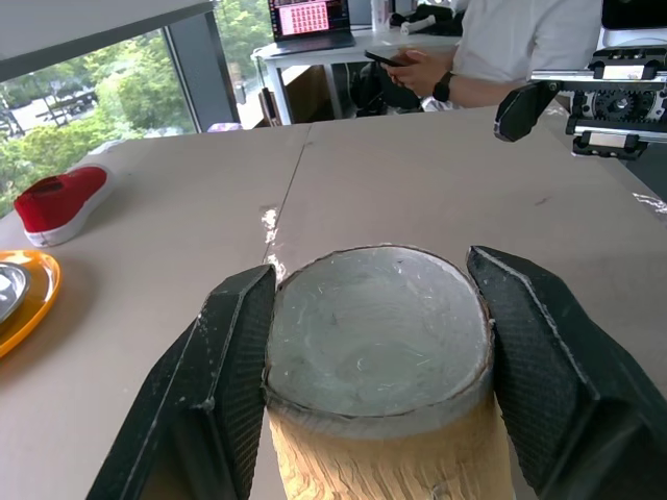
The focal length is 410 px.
Q: I want to know how far the surface at column 409, row 468 is from the camera.
A: Approx. 7.9 centimetres.
Q: What's the camera depth reading for the surface at column 315, row 354?
A: Approx. 9.1 centimetres.
Q: How far from the camera would you say the surface at column 526, row 326 is?
A: Approx. 7.2 centimetres.
Q: I need to know: is the surface at column 595, row 64 over 10 centimetres from the camera? Yes or no?
A: Yes.
Q: The surface at column 268, row 209 is less than 100 centimetres from camera, true? Yes or no?
A: Yes.
Q: The surface at column 393, row 257 — depth?
A: Approx. 11.4 centimetres.
